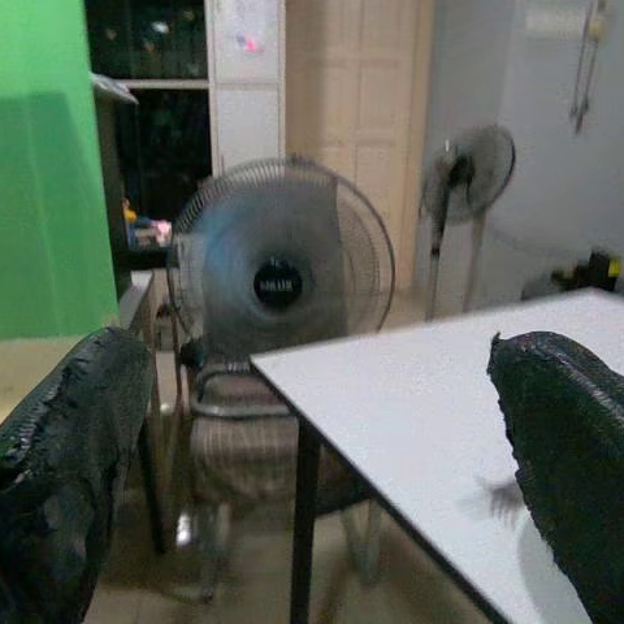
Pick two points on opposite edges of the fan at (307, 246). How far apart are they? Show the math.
True size ≈ 42.8 cm
Edge pixels: (169, 277), (384, 230)
Apparent size = sqrt((384 - 169)^2 + (277 - 230)^2) = 220 px
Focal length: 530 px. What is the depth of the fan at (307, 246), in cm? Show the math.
Depth = focal length * true size / apparent size = 530 * 42.8 / 220 = 103.1 cm
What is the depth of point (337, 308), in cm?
100.3
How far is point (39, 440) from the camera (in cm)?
6.6
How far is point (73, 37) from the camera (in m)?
0.647
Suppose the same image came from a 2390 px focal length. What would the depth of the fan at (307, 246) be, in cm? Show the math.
Depth = focal length * true size / apparent size = 2390 * 42.8 / 220 = 465.0 cm
